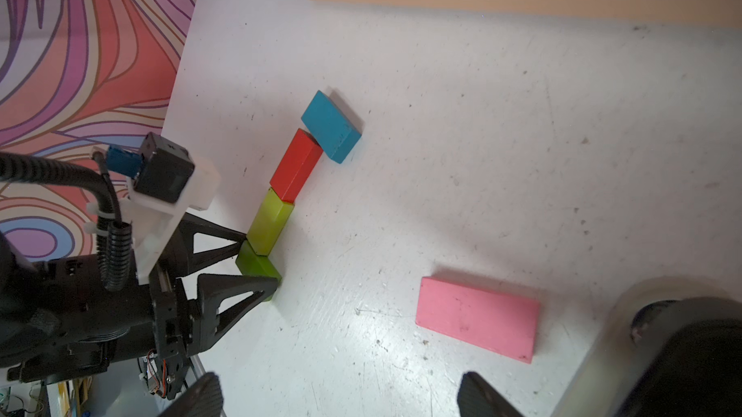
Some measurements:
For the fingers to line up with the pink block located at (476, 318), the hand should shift 2.8 in right.
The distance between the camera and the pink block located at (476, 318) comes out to 6.0 in.
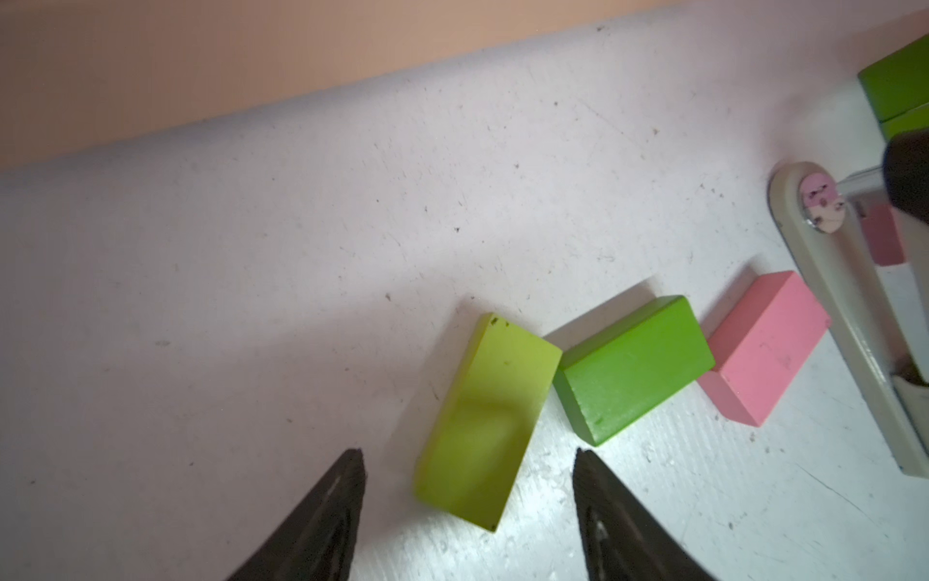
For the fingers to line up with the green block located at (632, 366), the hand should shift 2.4 in right.
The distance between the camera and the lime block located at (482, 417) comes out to 4.2 in.
